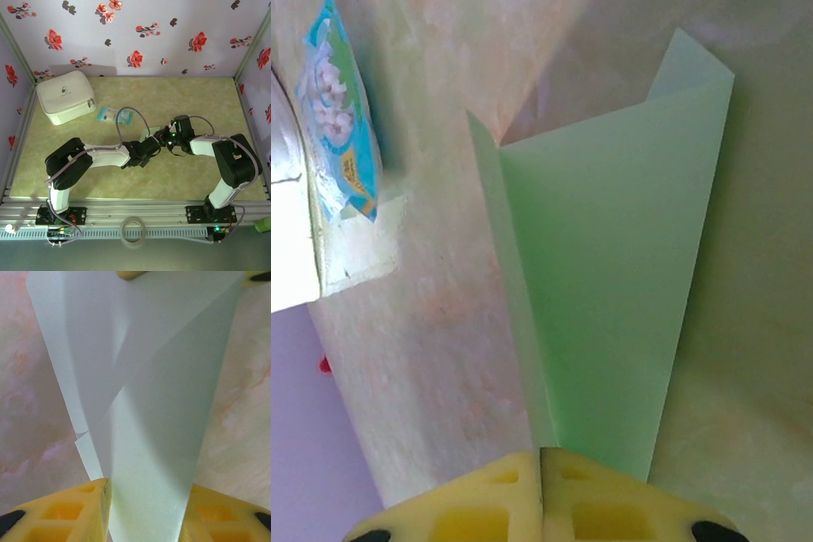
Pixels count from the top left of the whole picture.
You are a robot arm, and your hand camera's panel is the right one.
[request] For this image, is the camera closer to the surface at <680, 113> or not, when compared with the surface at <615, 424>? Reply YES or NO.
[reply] YES
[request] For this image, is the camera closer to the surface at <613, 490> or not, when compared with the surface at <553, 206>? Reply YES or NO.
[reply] YES
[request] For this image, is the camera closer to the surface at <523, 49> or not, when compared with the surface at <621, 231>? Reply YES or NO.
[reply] NO
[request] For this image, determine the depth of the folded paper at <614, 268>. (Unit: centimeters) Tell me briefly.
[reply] From where the picture was taken, the folded paper at <614, 268> is about 11.0 cm away.
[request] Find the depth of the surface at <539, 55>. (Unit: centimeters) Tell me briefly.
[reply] The surface at <539, 55> appears at a camera distance of 12.3 cm.
